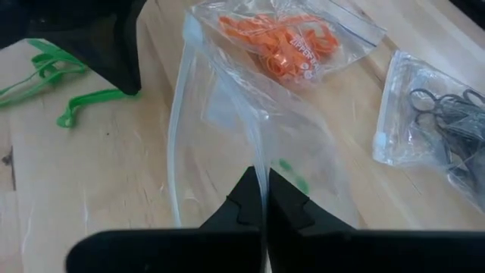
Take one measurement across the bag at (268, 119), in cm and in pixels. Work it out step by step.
Physical size ≈ 13.7 cm
Edges: (170, 119), (322, 119)
Size in the image = 322 - 170 = 152 px
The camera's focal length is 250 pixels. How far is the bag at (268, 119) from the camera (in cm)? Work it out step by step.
Depth = focal length · physical size / size in the image = 250 · 13.7 / 152 = 22.5 cm
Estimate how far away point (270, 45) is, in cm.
23.1
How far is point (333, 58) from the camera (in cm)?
26.8
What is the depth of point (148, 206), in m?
0.18
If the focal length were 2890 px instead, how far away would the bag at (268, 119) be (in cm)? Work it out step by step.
Depth = focal length · physical size / size in the image = 2890 · 13.7 / 152 = 260.5 cm
